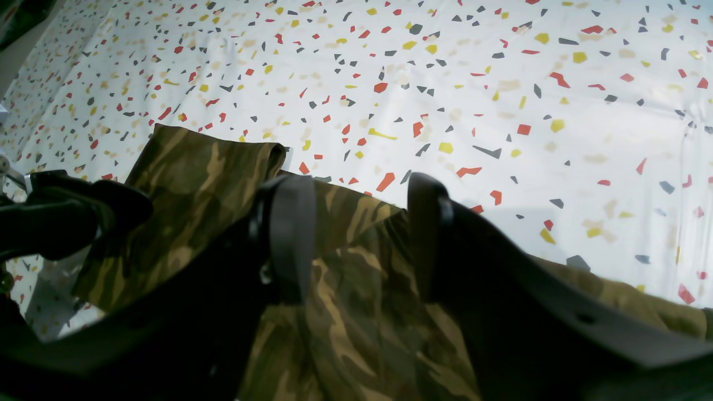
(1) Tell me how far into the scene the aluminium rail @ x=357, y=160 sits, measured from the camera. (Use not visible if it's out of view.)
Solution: not visible
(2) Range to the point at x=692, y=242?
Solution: about 7.7 inches
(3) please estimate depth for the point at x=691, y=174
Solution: about 8.0 inches
